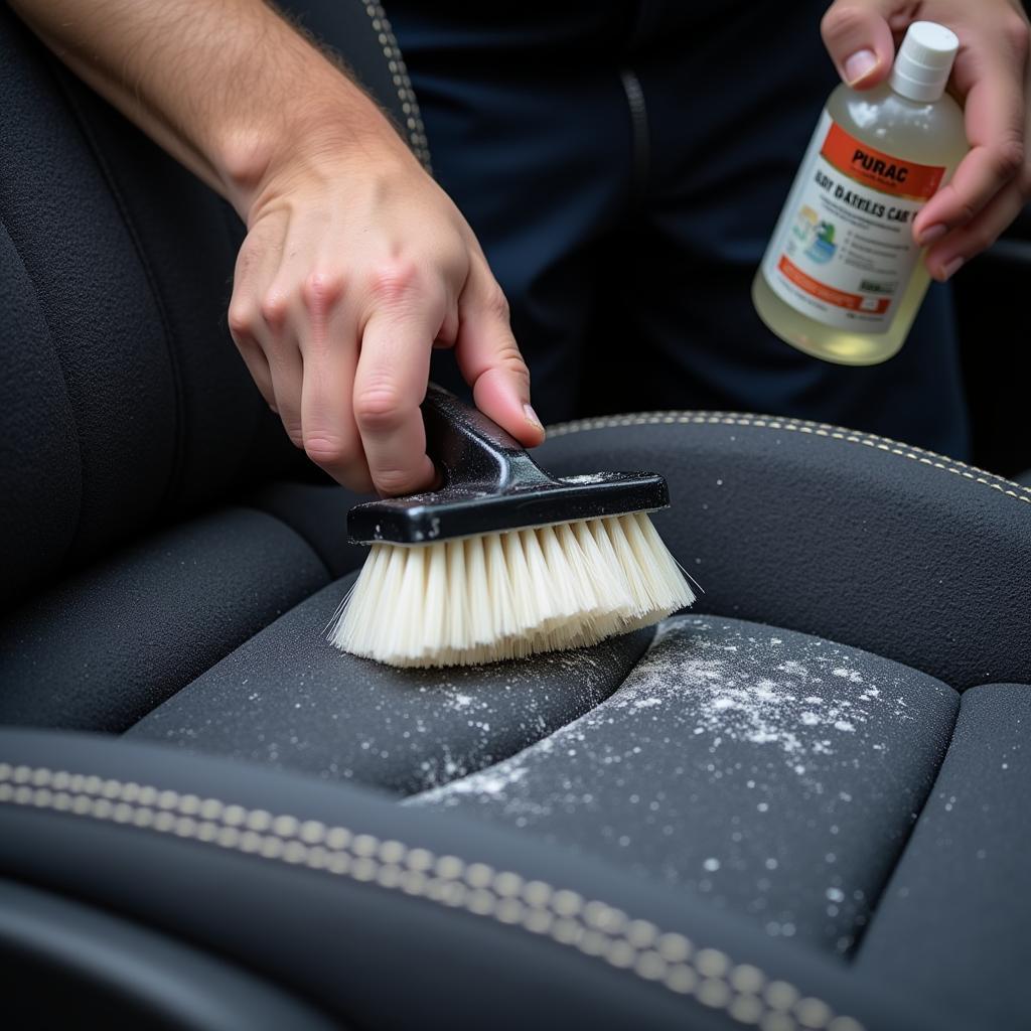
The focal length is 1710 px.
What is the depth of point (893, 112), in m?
0.769
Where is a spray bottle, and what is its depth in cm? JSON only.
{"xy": [863, 210], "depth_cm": 76.4}
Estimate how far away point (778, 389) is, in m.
1.007
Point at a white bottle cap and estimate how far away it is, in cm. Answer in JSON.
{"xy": [925, 60], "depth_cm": 73.9}
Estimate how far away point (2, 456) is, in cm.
62.8
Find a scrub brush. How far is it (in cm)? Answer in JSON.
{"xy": [503, 554], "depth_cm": 63.6}
